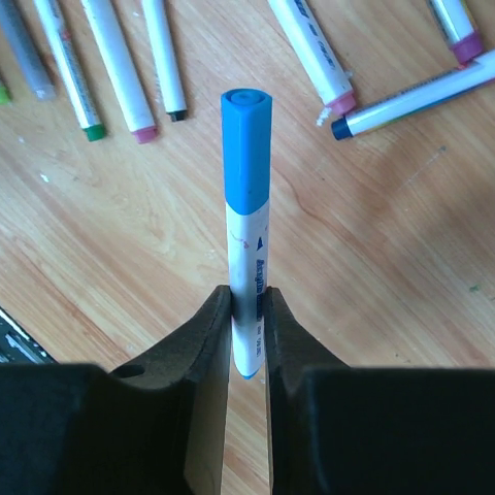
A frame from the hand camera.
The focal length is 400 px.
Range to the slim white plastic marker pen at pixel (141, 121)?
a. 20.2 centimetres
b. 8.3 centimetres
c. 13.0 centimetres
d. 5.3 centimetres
a
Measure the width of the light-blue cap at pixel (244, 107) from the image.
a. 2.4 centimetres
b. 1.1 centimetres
b
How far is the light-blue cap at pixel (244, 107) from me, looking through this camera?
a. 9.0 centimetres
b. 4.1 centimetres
a
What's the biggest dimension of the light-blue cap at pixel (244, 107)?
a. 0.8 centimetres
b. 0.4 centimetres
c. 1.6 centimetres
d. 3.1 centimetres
d
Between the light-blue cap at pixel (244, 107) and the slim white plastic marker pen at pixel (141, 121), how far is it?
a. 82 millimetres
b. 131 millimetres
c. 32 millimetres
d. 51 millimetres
b
